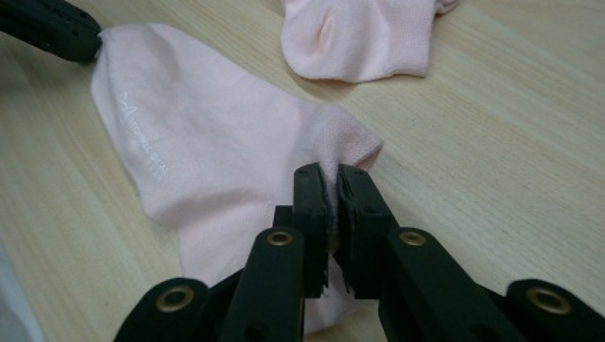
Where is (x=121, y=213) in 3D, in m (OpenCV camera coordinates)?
(-0.079, 0.018, 0.136)

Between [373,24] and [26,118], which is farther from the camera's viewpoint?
[26,118]

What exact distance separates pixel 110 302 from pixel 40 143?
95mm

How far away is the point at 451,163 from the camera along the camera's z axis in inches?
4.89

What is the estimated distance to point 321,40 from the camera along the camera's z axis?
143 millimetres

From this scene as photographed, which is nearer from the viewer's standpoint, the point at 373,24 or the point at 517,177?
the point at 517,177

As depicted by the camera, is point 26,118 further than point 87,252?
Yes

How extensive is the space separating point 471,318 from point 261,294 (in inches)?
1.34

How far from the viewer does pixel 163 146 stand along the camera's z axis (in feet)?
0.375

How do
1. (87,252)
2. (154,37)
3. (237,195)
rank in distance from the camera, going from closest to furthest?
(237,195) < (87,252) < (154,37)

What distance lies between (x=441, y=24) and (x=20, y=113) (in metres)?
0.227

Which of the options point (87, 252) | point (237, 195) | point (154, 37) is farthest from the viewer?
point (154, 37)

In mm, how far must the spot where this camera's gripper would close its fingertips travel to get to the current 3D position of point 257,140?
34

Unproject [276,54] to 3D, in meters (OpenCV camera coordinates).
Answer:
(-0.013, -0.060, 0.159)

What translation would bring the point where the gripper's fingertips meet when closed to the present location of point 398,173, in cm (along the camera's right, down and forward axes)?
(3.0, -0.8, 1.3)

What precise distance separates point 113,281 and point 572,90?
207 mm

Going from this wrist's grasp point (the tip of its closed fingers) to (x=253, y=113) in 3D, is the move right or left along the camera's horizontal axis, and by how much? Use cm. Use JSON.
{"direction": "left", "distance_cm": 2.9}

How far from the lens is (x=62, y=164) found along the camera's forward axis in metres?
0.151

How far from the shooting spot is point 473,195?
11.8 cm

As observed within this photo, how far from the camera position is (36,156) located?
6.09 inches

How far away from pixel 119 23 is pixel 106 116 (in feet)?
0.244

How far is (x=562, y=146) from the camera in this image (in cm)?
12.1

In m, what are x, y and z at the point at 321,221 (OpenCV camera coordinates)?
(0.005, 0.012, 0.075)

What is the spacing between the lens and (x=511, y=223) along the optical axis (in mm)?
112

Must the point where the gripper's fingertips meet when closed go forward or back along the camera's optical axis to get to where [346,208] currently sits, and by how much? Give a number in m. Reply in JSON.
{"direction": "back", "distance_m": 0.030}

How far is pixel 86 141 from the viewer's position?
0.154 metres
